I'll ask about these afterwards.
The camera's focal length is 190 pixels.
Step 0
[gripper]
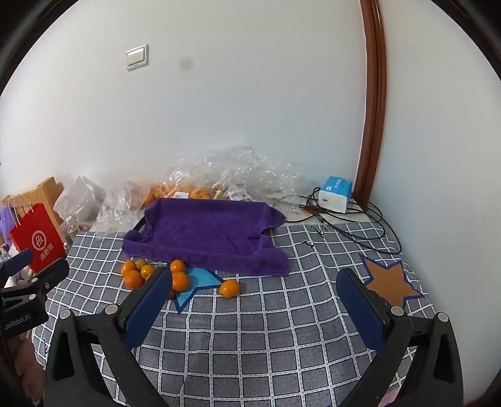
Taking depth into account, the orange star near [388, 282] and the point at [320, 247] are 7.1 inches apart.
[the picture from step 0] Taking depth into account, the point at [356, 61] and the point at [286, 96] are 11.8 inches apart.
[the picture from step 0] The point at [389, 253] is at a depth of 15.2 inches.
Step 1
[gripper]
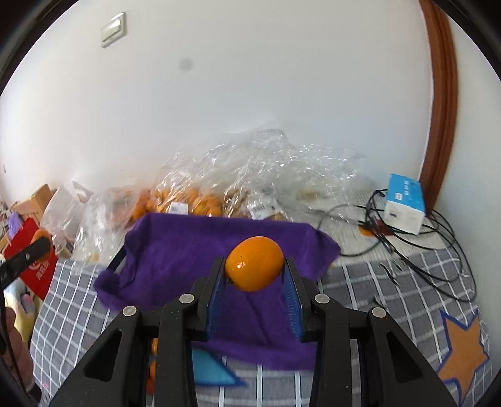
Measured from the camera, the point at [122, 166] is 17.9 inches away.
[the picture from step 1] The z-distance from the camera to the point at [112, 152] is 16.8 inches.
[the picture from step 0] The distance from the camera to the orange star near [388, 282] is 12.4 inches.
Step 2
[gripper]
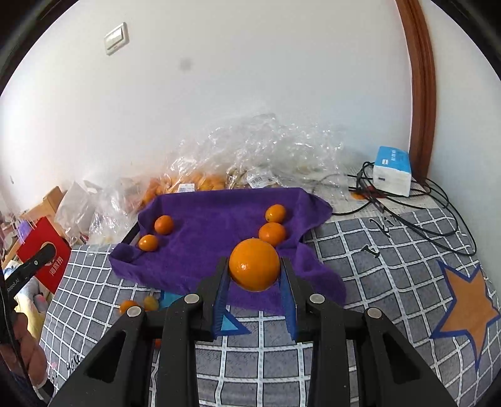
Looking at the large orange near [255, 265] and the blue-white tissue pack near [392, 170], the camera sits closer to the large orange.
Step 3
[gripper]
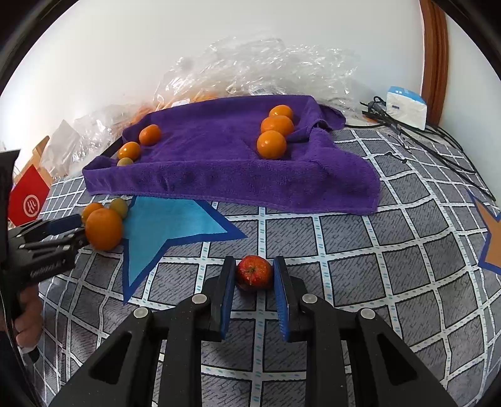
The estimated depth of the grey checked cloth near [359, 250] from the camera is 4.7 inches.
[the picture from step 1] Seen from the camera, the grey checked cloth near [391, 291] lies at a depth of 8.3 inches.
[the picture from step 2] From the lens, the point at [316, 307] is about 2.7 inches away.
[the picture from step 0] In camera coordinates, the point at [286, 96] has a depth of 20.4 inches.
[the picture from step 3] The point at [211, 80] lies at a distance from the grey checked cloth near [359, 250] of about 16.6 inches.
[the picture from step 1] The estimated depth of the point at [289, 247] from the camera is 11.7 inches.
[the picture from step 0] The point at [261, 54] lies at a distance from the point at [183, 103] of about 11.5 inches.
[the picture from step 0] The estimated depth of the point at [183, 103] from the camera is 20.3 inches.
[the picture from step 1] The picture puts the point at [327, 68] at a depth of 11.4 inches.
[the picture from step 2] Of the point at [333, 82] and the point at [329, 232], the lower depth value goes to the point at [329, 232].
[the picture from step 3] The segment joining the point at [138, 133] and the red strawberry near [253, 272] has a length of 13.5 inches.
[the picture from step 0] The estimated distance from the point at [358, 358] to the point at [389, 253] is 11.2 inches.
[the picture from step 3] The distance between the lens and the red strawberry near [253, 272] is 4.2 inches.
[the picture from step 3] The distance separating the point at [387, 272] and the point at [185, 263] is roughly 5.7 inches.
